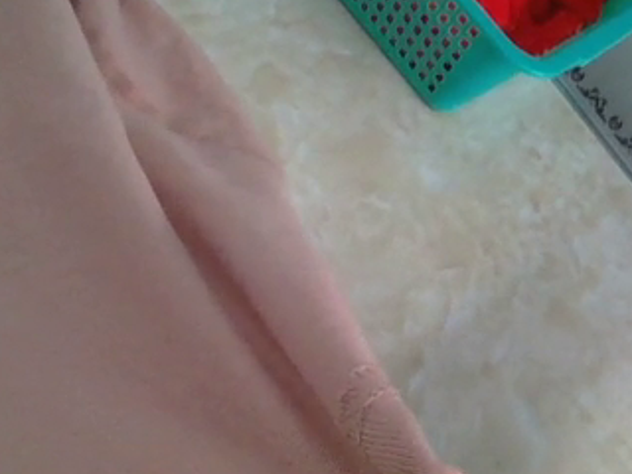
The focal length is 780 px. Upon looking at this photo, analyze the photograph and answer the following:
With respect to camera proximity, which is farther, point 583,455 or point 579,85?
point 579,85

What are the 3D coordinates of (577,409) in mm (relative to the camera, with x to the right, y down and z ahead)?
(169, 112, 485)

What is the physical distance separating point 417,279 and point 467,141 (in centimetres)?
13.3

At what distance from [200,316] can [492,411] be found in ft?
0.664

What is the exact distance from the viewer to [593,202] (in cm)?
58.8

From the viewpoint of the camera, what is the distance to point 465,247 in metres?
0.510

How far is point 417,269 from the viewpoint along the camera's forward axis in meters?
0.483

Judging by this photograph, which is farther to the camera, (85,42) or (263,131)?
(263,131)

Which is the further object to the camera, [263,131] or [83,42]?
[263,131]

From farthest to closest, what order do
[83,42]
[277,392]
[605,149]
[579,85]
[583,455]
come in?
1. [579,85]
2. [605,149]
3. [583,455]
4. [83,42]
5. [277,392]

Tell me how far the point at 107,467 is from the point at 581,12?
19.79 inches

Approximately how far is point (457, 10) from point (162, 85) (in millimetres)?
189

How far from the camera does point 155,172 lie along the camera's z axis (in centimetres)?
37.5

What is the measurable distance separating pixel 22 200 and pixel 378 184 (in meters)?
0.222

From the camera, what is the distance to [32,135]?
373mm

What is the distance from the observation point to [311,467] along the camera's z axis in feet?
1.094

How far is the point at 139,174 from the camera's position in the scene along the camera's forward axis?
36.8cm

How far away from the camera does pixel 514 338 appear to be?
1.611 ft

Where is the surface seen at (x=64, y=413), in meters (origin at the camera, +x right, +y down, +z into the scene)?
(-0.100, 0.071, 0.325)

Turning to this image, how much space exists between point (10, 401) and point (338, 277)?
0.194m

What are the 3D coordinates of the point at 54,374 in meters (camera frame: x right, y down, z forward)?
(-0.106, 0.056, 0.332)

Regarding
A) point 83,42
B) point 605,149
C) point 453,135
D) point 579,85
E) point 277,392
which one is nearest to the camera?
point 277,392

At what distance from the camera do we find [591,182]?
59.7 centimetres
